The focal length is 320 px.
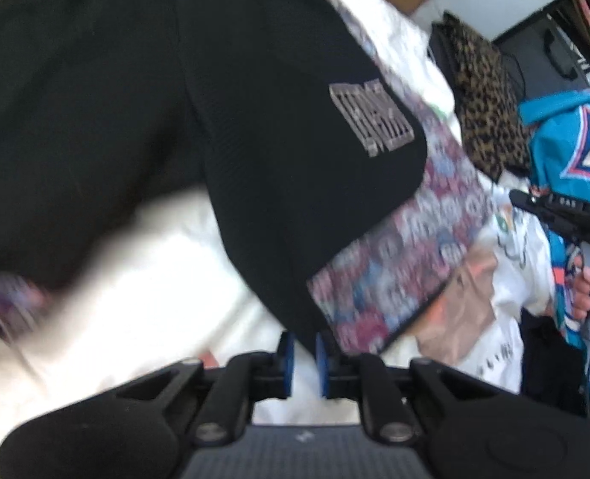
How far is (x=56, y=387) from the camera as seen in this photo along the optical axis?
12.6 centimetres

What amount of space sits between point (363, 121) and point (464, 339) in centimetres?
25.0

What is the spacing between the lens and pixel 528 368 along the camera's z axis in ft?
1.08

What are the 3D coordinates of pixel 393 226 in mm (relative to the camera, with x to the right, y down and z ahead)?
(85, -12, 262)

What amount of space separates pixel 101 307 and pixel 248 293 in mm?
93

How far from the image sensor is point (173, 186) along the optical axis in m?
0.17

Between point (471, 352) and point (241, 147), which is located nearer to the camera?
point (241, 147)

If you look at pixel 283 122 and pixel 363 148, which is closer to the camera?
pixel 283 122

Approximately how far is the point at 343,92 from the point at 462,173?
0.601 feet

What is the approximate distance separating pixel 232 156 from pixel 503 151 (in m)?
0.45

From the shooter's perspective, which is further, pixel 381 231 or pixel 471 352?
pixel 471 352

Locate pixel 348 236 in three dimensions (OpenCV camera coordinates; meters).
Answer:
(0.040, -0.002, 0.234)

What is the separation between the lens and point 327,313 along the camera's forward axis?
8.21 inches

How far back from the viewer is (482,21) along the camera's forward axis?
0.46 m

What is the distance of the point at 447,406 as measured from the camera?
0.06 meters

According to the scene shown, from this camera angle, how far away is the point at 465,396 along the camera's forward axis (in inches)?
2.76

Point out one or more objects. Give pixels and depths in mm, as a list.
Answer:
- black garment (264, 142): 221 mm

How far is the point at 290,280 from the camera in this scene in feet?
0.65
